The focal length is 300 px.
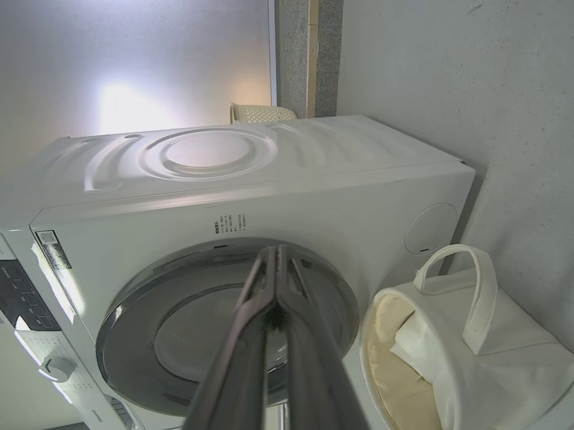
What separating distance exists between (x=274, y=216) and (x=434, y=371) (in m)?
0.451

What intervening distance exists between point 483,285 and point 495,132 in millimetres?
285

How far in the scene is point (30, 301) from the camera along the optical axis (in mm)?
412

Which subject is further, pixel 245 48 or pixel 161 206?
pixel 245 48

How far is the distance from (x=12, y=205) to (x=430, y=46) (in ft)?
2.652

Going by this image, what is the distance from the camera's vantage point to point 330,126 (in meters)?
0.755

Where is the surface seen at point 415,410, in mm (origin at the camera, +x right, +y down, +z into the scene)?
(254, 388, 576)

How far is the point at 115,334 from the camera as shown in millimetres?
462

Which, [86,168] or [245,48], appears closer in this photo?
[86,168]

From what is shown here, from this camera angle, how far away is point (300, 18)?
1003mm

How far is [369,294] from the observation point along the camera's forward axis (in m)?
0.597

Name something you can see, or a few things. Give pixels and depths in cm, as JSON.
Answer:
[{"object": "woven container", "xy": [259, 112], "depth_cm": 108.6}]

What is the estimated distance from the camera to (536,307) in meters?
0.454

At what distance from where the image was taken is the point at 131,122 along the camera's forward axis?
118.3 centimetres

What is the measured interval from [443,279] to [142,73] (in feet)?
4.052

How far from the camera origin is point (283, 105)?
126.9 centimetres

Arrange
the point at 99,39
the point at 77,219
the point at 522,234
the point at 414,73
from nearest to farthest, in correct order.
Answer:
the point at 77,219, the point at 522,234, the point at 414,73, the point at 99,39

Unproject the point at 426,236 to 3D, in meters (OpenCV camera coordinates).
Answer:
(0.259, 0.041, 0.553)
